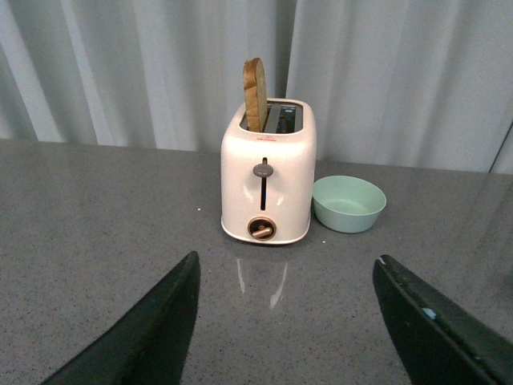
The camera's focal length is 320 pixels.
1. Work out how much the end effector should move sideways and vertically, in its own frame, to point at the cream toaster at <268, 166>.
right: 0.5 cm, down: 8.3 cm
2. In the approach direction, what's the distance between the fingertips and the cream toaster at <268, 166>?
approx. 25.5 cm
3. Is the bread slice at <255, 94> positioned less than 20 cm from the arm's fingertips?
nope
